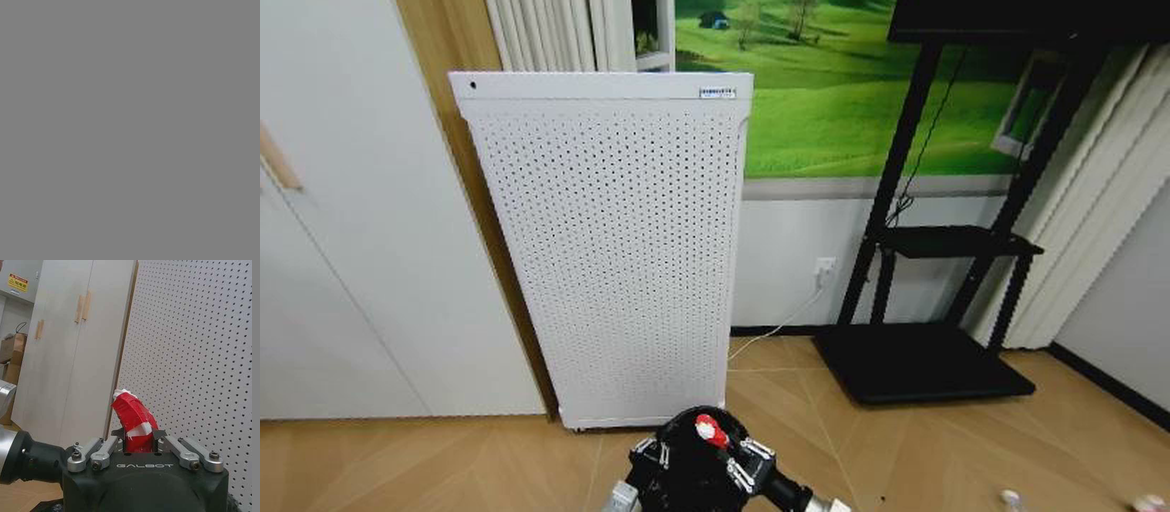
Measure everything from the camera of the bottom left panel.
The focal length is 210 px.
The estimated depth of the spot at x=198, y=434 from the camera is 538 mm.
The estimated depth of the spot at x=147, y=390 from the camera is 680 mm.
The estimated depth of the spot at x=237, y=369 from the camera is 498 mm.
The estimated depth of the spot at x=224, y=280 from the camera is 541 mm.
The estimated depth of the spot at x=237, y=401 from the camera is 489 mm.
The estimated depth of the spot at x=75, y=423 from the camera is 908 mm.
